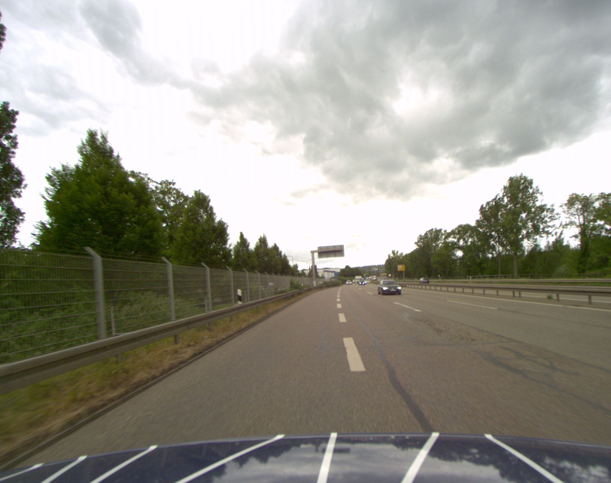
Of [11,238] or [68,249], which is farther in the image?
[11,238]

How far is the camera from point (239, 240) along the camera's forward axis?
26.6 metres

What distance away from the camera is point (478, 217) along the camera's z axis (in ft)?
201

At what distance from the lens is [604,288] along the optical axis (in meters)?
8.52

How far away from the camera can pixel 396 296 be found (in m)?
23.7

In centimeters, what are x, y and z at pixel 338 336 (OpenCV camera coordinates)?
(98, 280, 848)

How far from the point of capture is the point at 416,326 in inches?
362

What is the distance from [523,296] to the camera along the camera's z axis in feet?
60.4

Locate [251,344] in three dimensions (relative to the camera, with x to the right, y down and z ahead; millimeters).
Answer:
(-1440, 2815, 8063)

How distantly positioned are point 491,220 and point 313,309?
5412 cm

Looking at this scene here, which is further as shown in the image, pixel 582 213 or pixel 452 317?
pixel 582 213

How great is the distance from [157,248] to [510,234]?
5884 centimetres

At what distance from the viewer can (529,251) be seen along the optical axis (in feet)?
192

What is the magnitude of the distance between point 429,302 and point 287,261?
26.4 metres

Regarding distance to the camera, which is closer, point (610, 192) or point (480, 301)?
point (480, 301)

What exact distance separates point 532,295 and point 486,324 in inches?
539

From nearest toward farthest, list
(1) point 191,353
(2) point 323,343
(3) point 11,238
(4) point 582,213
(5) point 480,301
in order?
(1) point 191,353, (2) point 323,343, (5) point 480,301, (3) point 11,238, (4) point 582,213

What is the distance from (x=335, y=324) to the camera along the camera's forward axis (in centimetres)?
1089

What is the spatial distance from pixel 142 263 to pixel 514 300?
1898 cm

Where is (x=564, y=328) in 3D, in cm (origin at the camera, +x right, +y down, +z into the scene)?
(738, 244, 763)

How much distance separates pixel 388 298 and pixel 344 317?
32.9 feet

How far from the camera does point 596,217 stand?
36.5 metres

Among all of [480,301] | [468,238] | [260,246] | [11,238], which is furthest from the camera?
[468,238]
